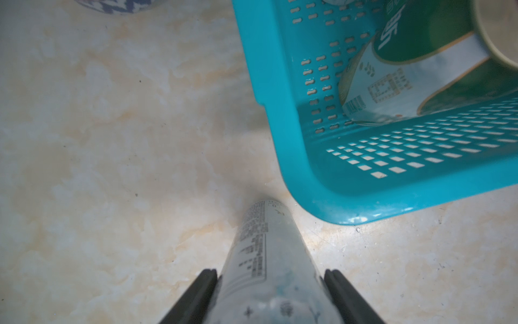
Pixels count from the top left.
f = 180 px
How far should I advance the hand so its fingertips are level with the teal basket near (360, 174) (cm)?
3.3

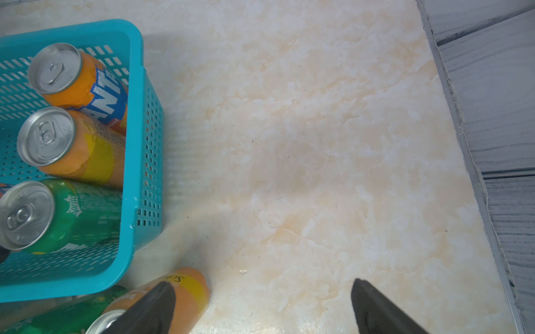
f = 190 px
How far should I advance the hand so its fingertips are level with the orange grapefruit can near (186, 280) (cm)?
7.7

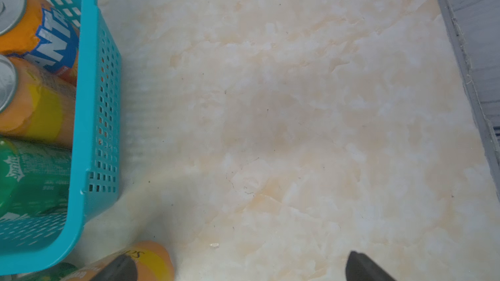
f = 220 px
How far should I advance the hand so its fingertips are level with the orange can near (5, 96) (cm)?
10.1

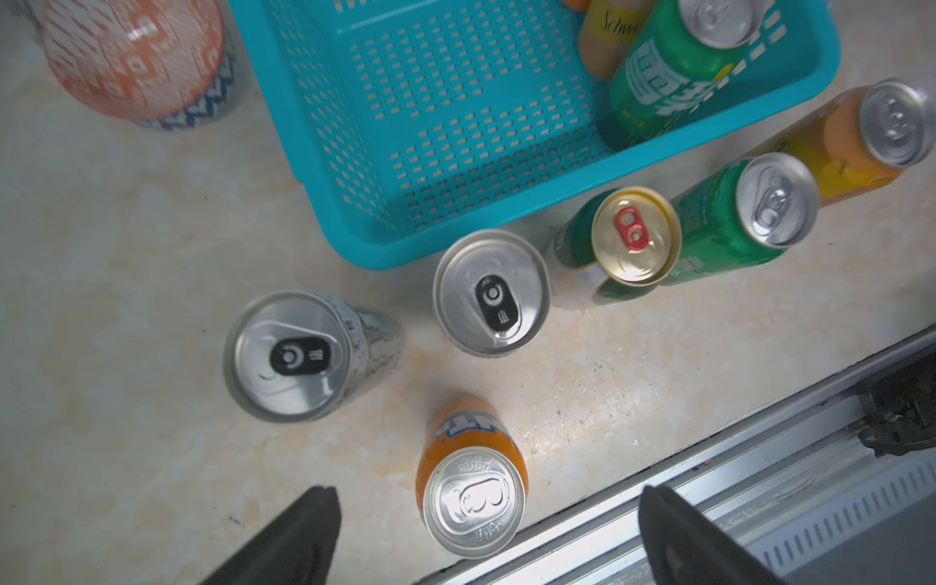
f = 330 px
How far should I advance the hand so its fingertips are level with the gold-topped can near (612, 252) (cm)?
11.8

